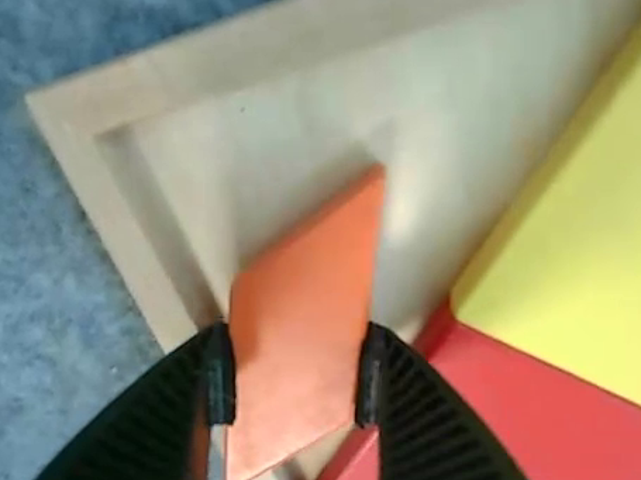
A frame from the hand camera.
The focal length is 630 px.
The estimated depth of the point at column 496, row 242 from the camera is 0.109 m.
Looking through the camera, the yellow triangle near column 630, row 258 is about 0.103 m away.
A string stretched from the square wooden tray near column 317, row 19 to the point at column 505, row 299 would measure 0.056 m.
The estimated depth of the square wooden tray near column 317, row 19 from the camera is 0.093 m.
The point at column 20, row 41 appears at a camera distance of 0.107 m.
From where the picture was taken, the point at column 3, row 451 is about 0.159 m away.
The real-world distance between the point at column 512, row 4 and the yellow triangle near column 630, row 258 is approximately 0.044 m.
